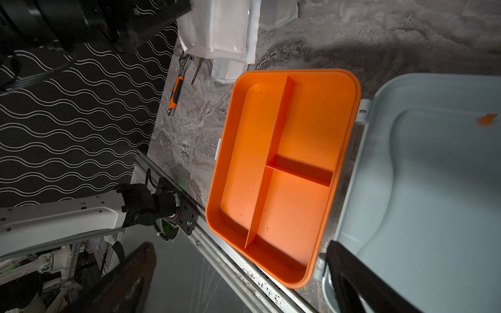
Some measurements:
Please find the distance between the white screwed bracket at (361, 120) and the gripper's fingertips. Use centimeters. No need to be exact. Answer in JSON. Answer: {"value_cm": 15}
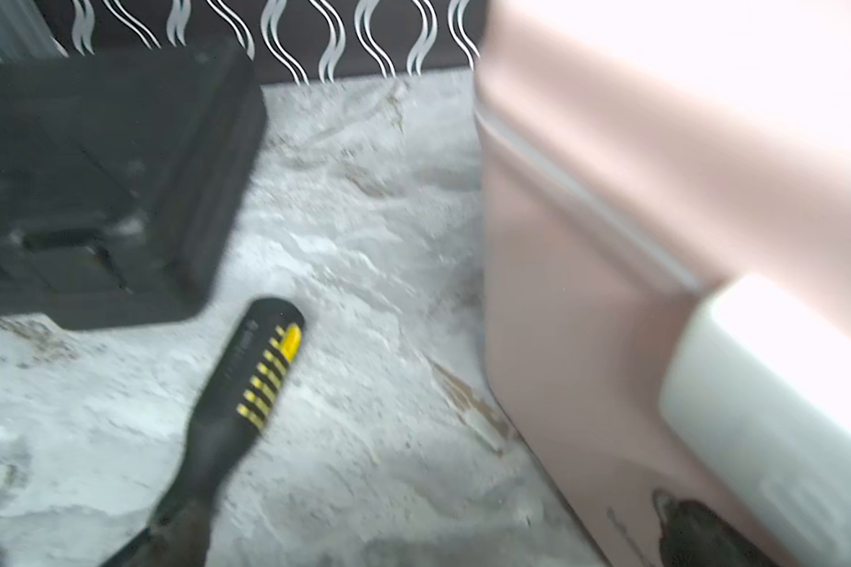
Please find the distance between the black case at (44, 184) and the gripper's fingertips. Use centimeters. No need to be exact. Answer in JSON. Answer: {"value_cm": 24}
